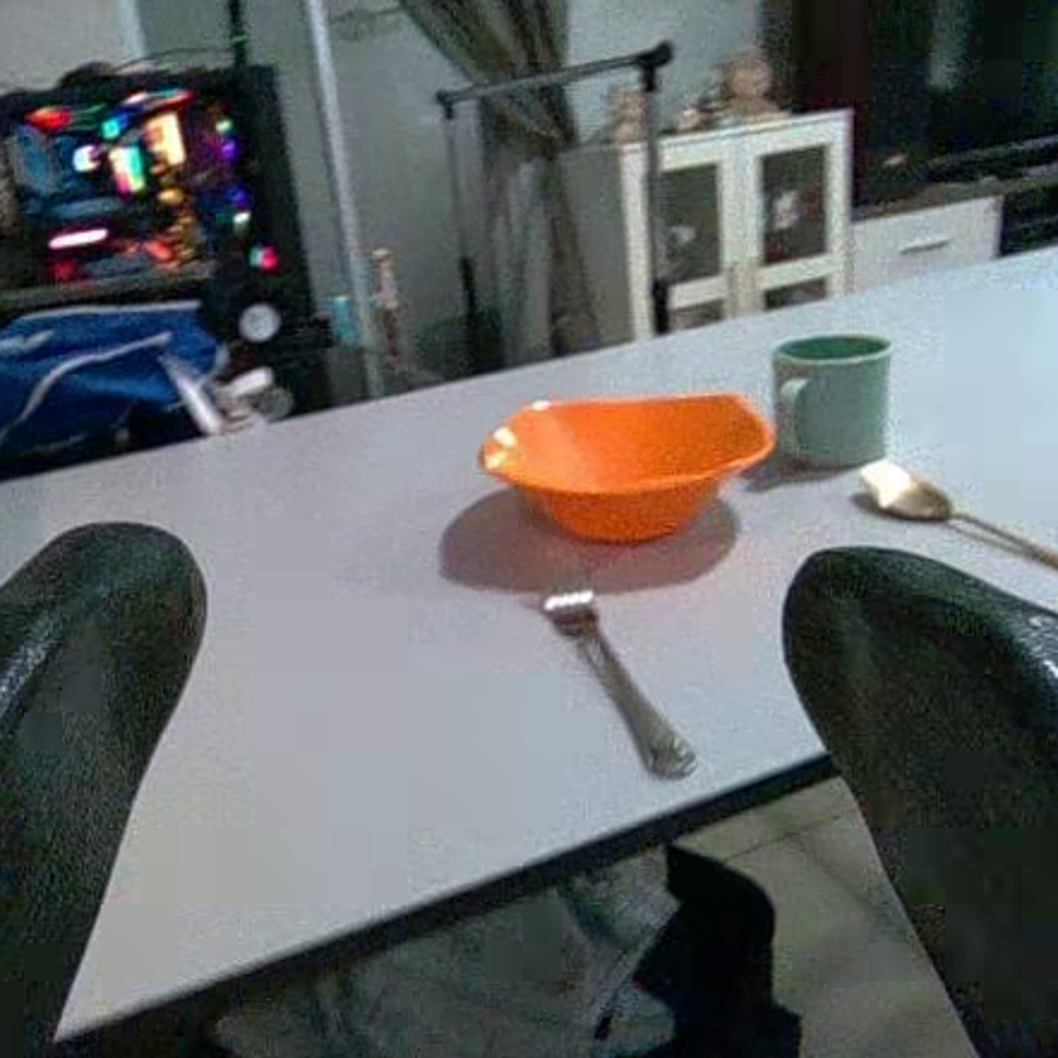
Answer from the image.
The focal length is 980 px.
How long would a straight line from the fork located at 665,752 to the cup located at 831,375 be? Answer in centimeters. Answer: 34.6cm
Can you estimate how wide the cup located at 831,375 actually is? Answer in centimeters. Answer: 7.1cm
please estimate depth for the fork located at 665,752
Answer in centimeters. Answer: 40.6cm
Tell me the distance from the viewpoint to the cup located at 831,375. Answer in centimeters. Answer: 64.5cm
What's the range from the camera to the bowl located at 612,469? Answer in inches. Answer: 26.9in
